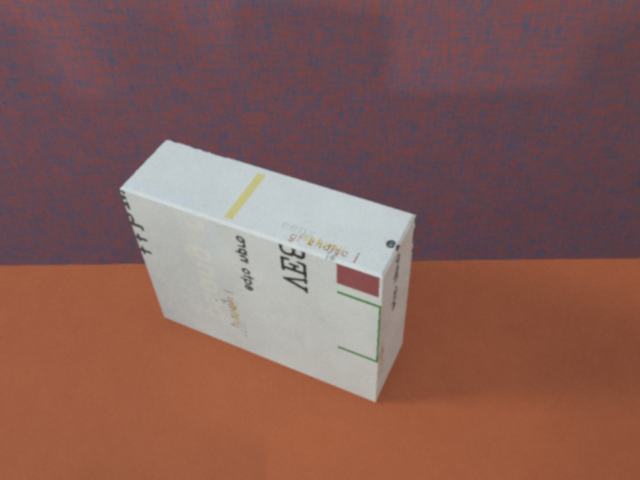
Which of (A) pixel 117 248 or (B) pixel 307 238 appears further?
(A) pixel 117 248

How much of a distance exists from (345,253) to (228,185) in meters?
0.04

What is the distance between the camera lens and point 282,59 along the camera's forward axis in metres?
0.49

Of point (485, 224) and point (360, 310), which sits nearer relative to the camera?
point (360, 310)

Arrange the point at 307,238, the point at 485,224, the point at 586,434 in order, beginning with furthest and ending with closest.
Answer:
the point at 485,224 → the point at 586,434 → the point at 307,238

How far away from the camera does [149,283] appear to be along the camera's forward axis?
10.43 inches

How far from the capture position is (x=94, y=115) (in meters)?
0.53

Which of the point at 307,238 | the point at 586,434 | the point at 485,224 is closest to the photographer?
the point at 307,238

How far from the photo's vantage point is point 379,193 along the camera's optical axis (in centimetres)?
59.4

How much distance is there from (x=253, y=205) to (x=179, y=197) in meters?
0.02

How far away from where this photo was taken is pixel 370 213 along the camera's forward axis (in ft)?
0.63

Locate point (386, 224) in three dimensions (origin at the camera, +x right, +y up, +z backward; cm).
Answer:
(1.9, 0.4, -18.9)

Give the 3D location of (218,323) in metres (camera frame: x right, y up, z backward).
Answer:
(-0.036, -0.030, -0.237)

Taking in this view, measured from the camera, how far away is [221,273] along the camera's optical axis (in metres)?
0.21

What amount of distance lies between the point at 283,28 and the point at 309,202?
31.3 cm

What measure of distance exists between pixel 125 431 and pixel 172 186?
8.5 cm

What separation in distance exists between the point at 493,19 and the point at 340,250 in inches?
13.60

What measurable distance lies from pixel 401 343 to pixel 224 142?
35.2cm

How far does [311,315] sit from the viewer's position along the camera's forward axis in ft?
0.67

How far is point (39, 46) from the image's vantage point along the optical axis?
488 mm

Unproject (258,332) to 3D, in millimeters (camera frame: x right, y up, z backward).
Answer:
(-21, -32, -228)

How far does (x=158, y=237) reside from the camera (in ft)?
0.70
